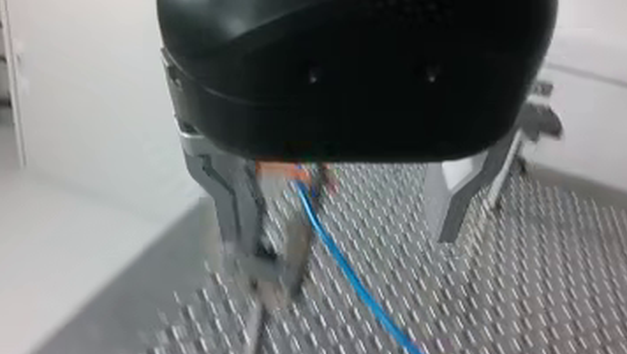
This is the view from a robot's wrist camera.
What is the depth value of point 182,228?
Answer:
About 17.1in from the camera.
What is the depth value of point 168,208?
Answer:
About 60.5in from the camera.
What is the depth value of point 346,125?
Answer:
About 3.5in from the camera.
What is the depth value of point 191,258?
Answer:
About 15.8in from the camera.
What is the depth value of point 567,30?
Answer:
About 41.3in from the camera.
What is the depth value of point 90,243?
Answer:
About 57.1in from the camera.
